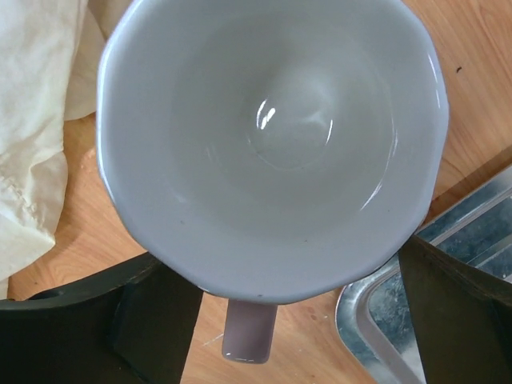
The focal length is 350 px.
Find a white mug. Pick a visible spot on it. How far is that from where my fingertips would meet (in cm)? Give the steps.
Where the fingertips would meet: at (305, 238), depth ≈ 14.9 cm
White mug: at (240, 214), depth ≈ 8.6 cm
Forward = object depth − fingertip depth = 8.6 − 14.9 = -6.3 cm
Right of the fingertips ≈ -1.6 cm
Down from the fingertips ≈ -1.4 cm
Straight-line distance = √(forward² + right² + down²) = √((-6.3)² + (-1.6)² + (-1.4)²) = 6.6 cm
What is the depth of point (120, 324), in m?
0.08
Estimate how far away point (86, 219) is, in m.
0.20
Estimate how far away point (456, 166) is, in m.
0.20
